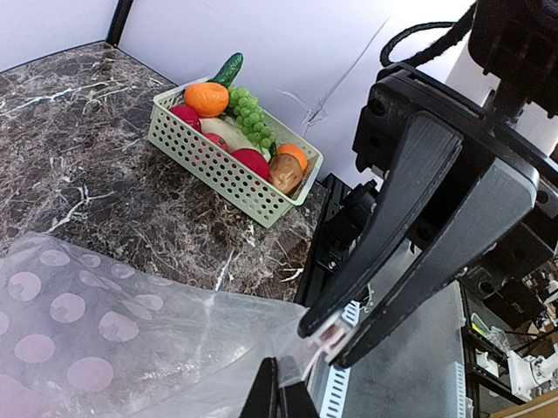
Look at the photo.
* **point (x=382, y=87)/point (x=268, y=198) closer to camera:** Point (x=382, y=87).
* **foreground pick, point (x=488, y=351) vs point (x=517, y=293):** Point (x=488, y=351).
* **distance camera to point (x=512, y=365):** 62 centimetres.
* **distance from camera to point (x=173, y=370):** 29 centimetres.
